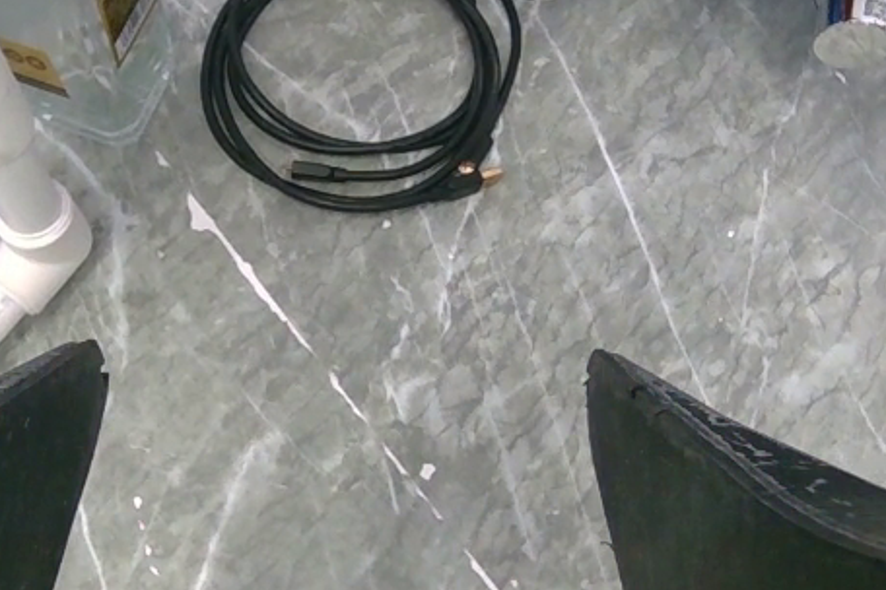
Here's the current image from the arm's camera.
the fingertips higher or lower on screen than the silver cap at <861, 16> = lower
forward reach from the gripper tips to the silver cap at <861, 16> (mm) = 253
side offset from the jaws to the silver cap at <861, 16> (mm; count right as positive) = +227
